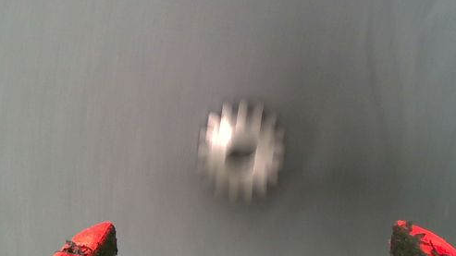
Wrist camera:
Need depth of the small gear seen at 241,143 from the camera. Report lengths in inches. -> ~8.3 inches
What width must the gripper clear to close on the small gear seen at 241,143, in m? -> ~0.050 metres
